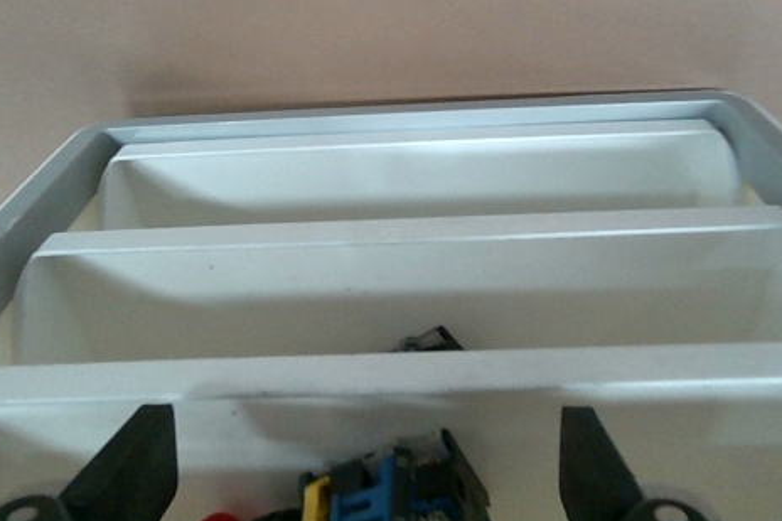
Point to any drawer. (423, 376)
